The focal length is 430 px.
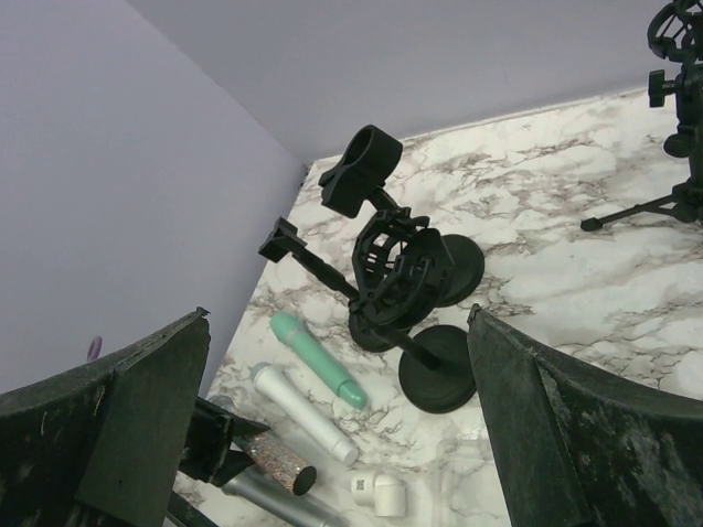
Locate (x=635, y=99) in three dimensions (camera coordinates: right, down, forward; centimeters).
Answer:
(37.4, -21.6, 56.2)

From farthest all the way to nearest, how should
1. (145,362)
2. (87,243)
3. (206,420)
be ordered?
1. (87,243)
2. (206,420)
3. (145,362)

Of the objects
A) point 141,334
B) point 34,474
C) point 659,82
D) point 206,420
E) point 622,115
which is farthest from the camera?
point 141,334

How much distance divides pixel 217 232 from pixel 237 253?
0.060 m

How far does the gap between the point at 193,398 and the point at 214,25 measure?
781mm

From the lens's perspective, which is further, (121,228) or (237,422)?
(121,228)

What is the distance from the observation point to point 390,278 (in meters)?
0.339

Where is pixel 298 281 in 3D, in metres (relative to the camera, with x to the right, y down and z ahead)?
(-0.097, 0.034, 0.798)

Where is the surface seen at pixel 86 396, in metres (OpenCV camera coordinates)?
(-0.051, 0.025, 0.082)

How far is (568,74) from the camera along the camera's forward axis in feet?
1.968

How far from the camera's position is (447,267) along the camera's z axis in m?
0.357

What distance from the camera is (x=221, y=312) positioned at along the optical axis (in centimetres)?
86.5

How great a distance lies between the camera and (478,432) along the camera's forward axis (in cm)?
47.1

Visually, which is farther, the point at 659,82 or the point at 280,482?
the point at 280,482

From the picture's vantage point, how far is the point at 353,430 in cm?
56.9

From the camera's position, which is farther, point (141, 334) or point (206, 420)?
point (141, 334)

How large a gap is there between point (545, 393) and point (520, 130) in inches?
25.54

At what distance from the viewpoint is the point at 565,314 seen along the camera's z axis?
1.568ft

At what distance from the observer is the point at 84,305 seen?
686 mm

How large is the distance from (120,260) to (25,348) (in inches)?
7.30

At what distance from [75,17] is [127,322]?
19.64 inches

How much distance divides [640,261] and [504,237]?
0.163 m

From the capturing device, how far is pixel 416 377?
0.534m
